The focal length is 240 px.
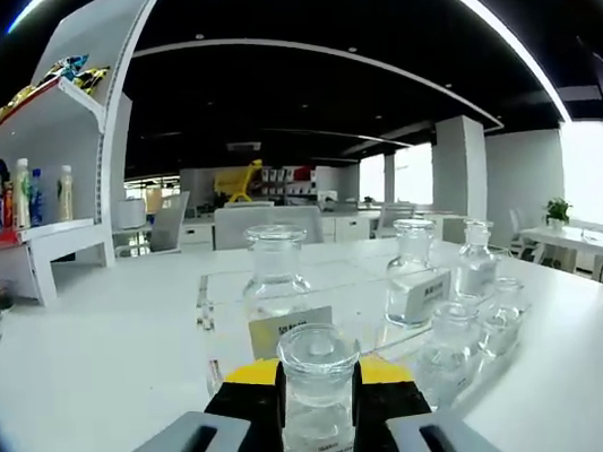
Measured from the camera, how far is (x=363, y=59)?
2291 millimetres

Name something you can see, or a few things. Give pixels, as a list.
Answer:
- white display shelf (56,128)
- clear acrylic reagent rack (218,306)
- white table (96,353)
- clear glass reagent bottle (318,403)

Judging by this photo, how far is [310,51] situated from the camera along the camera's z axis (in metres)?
2.357

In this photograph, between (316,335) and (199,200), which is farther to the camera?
(199,200)

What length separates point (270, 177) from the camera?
555.0 centimetres

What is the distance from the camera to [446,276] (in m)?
0.174

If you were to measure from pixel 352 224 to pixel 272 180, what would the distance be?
3.539 metres

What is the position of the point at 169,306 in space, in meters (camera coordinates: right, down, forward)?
(-0.240, 0.139, 0.364)

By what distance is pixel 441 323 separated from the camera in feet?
0.475

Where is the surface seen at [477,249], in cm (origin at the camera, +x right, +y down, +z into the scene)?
(20.0, 2.3, 21.7)

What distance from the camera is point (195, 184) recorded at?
16.990ft

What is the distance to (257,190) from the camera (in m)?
5.501

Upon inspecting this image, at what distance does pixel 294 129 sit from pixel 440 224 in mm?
3450

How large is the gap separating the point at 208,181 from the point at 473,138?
561.3 centimetres

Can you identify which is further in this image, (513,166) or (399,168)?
(399,168)

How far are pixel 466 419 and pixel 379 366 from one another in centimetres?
14.8

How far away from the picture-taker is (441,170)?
12.430 feet

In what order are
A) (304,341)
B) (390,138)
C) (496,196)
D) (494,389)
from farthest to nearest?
(390,138), (496,196), (494,389), (304,341)
